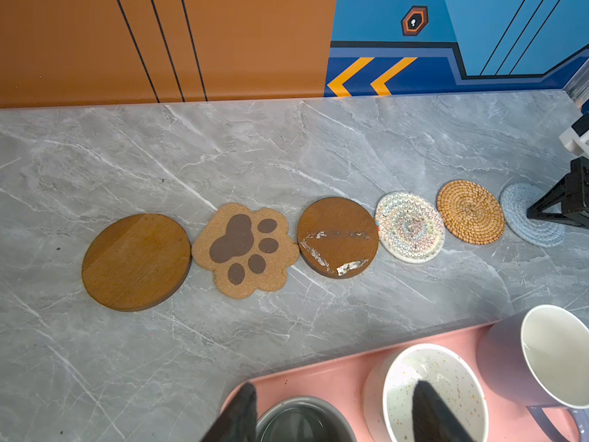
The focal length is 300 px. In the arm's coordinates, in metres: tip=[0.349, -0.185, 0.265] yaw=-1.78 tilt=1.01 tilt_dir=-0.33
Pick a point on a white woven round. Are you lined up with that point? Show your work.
White woven round: at (410, 226)
Going straight down, the gripper lands at: (291, 413)
Offset right in the picture ≈ 0.155 m
Offset up in the picture ≈ 0.213 m
Picture right, in the arm's axes = (cos(yaw), sin(yaw)) = (cos(-1.78), sin(-1.78)) = (-0.208, -0.978)
Picture up, in the arm's axes = (-sin(yaw), cos(yaw)) = (0.978, -0.208)
Move = offset right · picture right + offset up · picture up = 0.155 · (-0.208, -0.978) + 0.213 · (0.978, -0.208) = (0.176, -0.196) m
New position = tip + move = (0.349, -0.185) + (0.176, -0.196) = (0.525, -0.381) m
Distance to move = √(0.176² + (-0.196)²) = 0.263 m
Lined up (within 0.02 m)? 0.263 ≥ 0.02, so no
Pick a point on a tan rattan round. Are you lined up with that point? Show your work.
Tan rattan round: at (469, 212)
Going straight down, the gripper lands at: (291, 413)
Offset right in the picture ≈ 0.254 m
Offset up in the picture ≈ 0.244 m
Picture right, in the arm's axes = (cos(yaw), sin(yaw)) = (cos(-1.78), sin(-1.78)) = (-0.208, -0.978)
Picture up, in the arm's axes = (-sin(yaw), cos(yaw)) = (0.978, -0.208)
Move = offset right · picture right + offset up · picture up = 0.254 · (-0.208, -0.978) + 0.244 · (0.978, -0.208) = (0.186, -0.299) m
New position = tip + move = (0.349, -0.185) + (0.186, -0.299) = (0.535, -0.484) m
Distance to move = √(0.186² + (-0.299)²) = 0.352 m
Lined up (within 0.02 m)? 0.352 ≥ 0.02, so no
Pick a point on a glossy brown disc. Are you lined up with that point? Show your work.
Glossy brown disc: at (337, 236)
Going straight down, the gripper lands at: (291, 413)
Offset right in the picture ≈ 0.048 m
Offset up in the picture ≈ 0.187 m
Picture right, in the arm's axes = (cos(yaw), sin(yaw)) = (cos(-1.78), sin(-1.78)) = (-0.208, -0.978)
Picture up, in the arm's axes = (-sin(yaw), cos(yaw)) = (0.978, -0.208)
Move = offset right · picture right + offset up · picture up = 0.048 · (-0.208, -0.978) + 0.187 · (0.978, -0.208) = (0.173, -0.086) m
New position = tip + move = (0.349, -0.185) + (0.173, -0.086) = (0.522, -0.271) m
Distance to move = √(0.173² + (-0.086)²) = 0.193 m
Lined up (within 0.02 m)? 0.193 ≥ 0.02, so no
